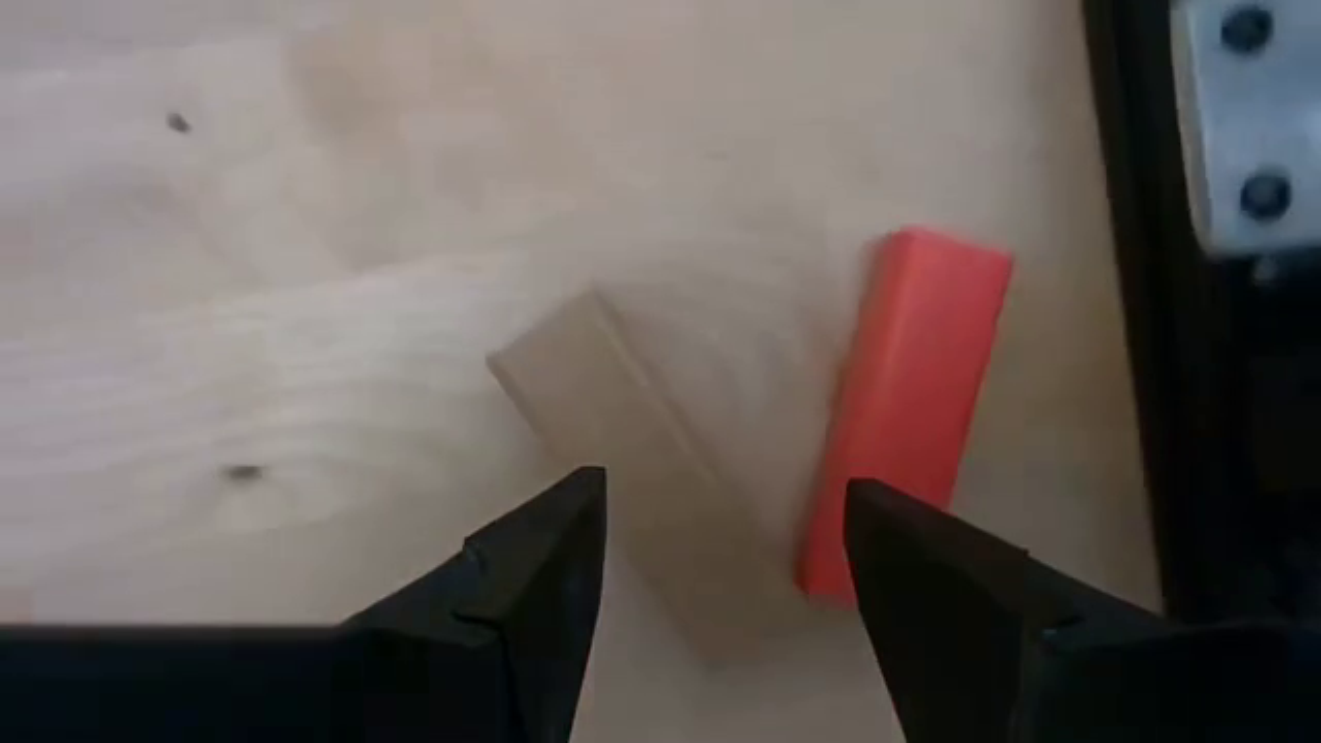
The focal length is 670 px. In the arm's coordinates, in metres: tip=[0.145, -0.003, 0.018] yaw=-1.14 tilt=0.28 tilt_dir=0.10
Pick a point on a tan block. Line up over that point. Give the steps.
Tan block: pixel (642, 496)
Where the gripper would land: (700, 451)
Gap right in the image ≈ -0.012 m
Gap up in the image ≈ -0.009 m
Image right, in the arm's axes = (cos(yaw), sin(yaw)) = (cos(-1.14), sin(-1.14)) = (0.418, -0.909)
Image up, in the arm's axes = (-sin(yaw), cos(yaw)) = (0.909, 0.418)
Move = gap right × image right + gap up × image up = -0.012 × (0.418, -0.909) + (-0.009) × (0.909, 0.418) = (-0.013, 0.007) m
Goal = tip + move = (0.145, -0.003) + (-0.013, 0.007) = (0.132, 0.004) m
Distance to move = √((-0.013)² + 0.007²) = 0.015 m
Lined up before moving (within 0.02 m)? 0.015 < 0.02, so yes
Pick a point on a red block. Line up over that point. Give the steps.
Red block: pixel (907, 413)
Where the gripper would land: (700, 451)
Gap right in the image ≈ 0.040 m
Gap up in the image ≈ 0.009 m
Image right, in the arm's axes = (cos(yaw), sin(yaw)) = (cos(-1.14), sin(-1.14)) = (0.418, -0.909)
Image up, in the arm's axes = (-sin(yaw), cos(yaw)) = (0.909, 0.418)
Move = gap right × image right + gap up × image up = 0.040 × (0.418, -0.909) + 0.009 × (0.909, 0.418) = (0.025, -0.033) m
Goal = tip + move = (0.145, -0.003) + (0.025, -0.033) = (0.170, -0.036) m
Distance to move = √(0.025² + (-0.033)²) = 0.041 m
Lined up before moving (within 0.02 m)? 0.041 ≥ 0.02, so no
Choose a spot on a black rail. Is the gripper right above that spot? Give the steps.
Black rail: pixel (1156, 310)
Where the gripper would land: (700, 451)
Gap right in the image ≈ 0.094 m
Gap up in the image ≈ 0.030 m
Image right, in the arm's axes = (cos(yaw), sin(yaw)) = (cos(-1.14), sin(-1.14)) = (0.418, -0.909)
Image up, in the arm's axes = (-sin(yaw), cos(yaw)) = (0.909, 0.418)
Move = gap right × image right + gap up × image up = 0.094 × (0.418, -0.909) + 0.030 × (0.909, 0.418) = (0.067, -0.073) m
Goal = tip + move = (0.145, -0.003) + (0.067, -0.073) = (0.212, -0.076) m
Distance to move = √(0.067² + (-0.073)²) = 0.099 m
Lined up (within 0.02 m)? 0.099 ≥ 0.02, so no
